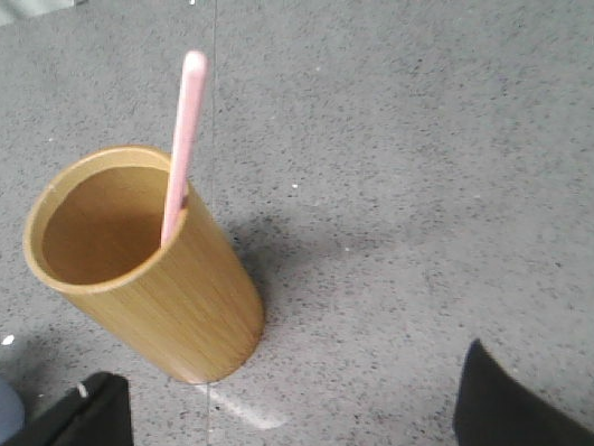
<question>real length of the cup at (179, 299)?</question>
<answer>14.8 cm</answer>
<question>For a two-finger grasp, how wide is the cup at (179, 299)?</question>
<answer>7.6 cm</answer>
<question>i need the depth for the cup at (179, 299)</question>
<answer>26.0 cm</answer>
